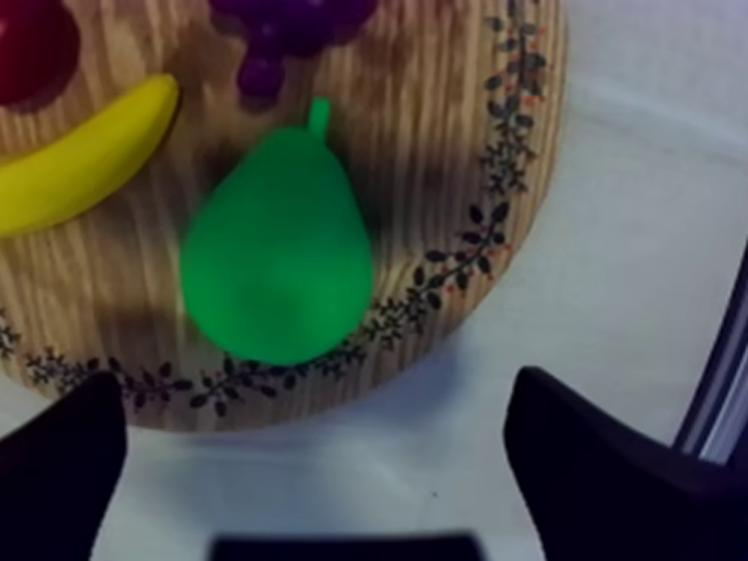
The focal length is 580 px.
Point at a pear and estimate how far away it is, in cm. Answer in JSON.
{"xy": [275, 260], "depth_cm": 19.6}
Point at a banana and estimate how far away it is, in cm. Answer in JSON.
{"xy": [17, 173], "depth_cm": 20.3}
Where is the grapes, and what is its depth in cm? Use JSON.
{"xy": [285, 30], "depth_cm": 18.2}
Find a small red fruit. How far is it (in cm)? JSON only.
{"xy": [9, 45], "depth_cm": 18.0}
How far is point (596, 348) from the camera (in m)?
0.264
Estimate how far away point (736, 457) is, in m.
0.292
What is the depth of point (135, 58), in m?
0.222
